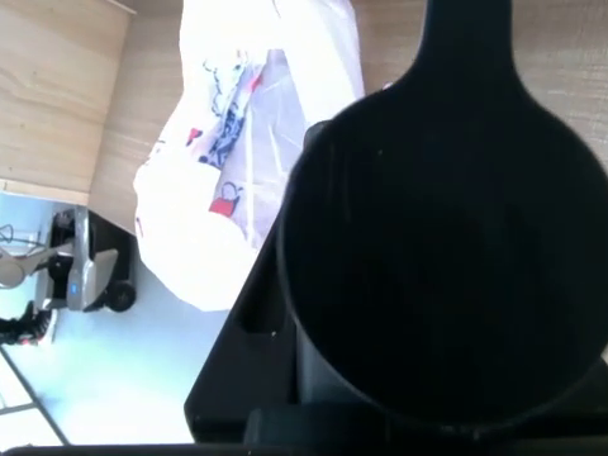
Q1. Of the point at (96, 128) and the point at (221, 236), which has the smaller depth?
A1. the point at (221, 236)

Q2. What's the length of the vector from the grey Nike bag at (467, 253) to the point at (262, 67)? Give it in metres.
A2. not in the image

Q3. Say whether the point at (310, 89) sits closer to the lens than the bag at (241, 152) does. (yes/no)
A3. yes

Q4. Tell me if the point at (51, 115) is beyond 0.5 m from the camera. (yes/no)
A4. yes

